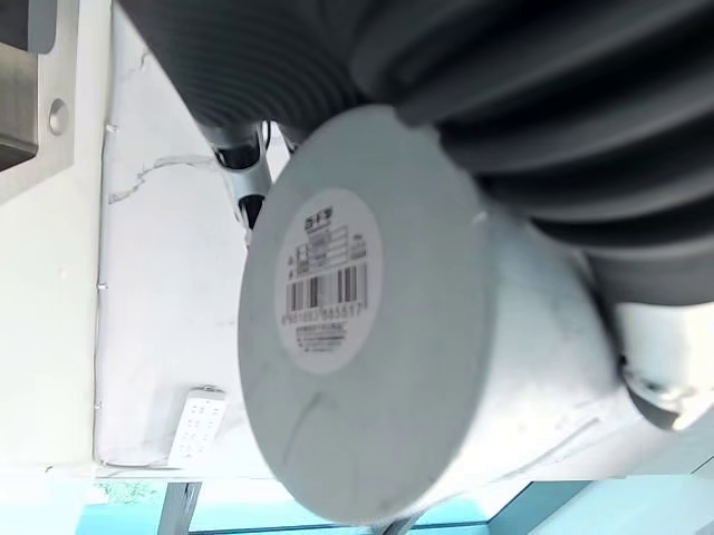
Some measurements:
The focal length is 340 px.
depth of the surface at (181,51): 8 centimetres
sensor-to-surface at (632,346) distance: 7 centimetres
depth of the surface at (306,446): 8 centimetres
the surface at (360,178) z distance from camera: 8 centimetres
Euclidean distance the surface at (306,446) to the surface at (632,346): 8 centimetres
greater camera distance (the surface at (611,319), the surface at (259,167)): the surface at (259,167)
distance camera to the surface at (428,326): 6 centimetres
Euclidean distance the surface at (259,167) to the surface at (360,178): 8 centimetres
